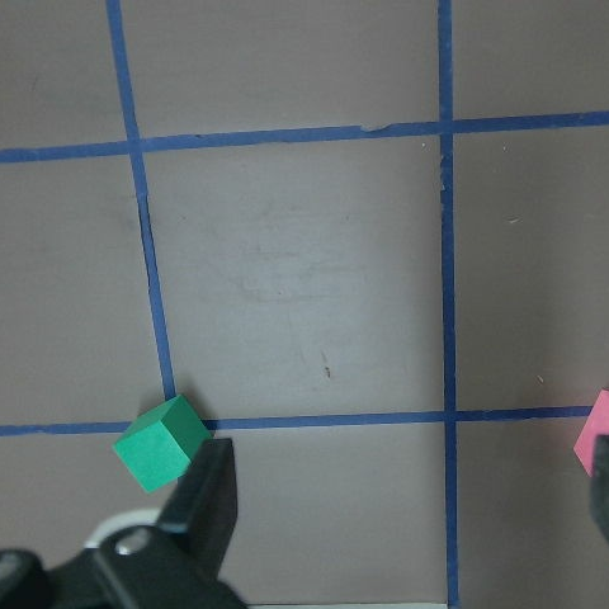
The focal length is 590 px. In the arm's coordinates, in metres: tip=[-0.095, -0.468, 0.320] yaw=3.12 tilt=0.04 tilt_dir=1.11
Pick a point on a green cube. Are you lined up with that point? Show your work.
Green cube: at (159, 439)
Going straight down, the gripper lands at: (400, 254)
Offset right in the picture ≈ -0.189 m
Offset up in the picture ≈ -0.135 m
Picture right, in the arm's axes = (cos(yaw), sin(yaw)) = (cos(3.12), sin(3.12)) = (-1.000, 0.022)
Picture up, in the arm's axes = (-sin(yaw), cos(yaw)) = (-0.022, -1.000)
Move = offset right * picture right + offset up * picture up = -0.189 * (-1.000, 0.022) + (-0.135) * (-0.022, -1.000) = (0.192, 0.131) m
Target = tip + move = (-0.095, -0.468) + (0.192, 0.131) = (0.097, -0.337) m
Length of the move = sqrt(0.192^2 + 0.131^2) = 0.232 m
Lined up (within 0.02 m)? 0.232 >= 0.02, so no
